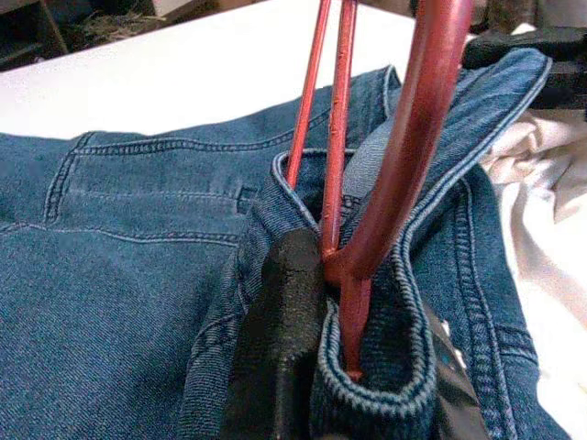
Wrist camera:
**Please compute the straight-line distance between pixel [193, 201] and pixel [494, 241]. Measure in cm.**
Around 16.0cm

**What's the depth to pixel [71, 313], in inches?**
Around 5.9in

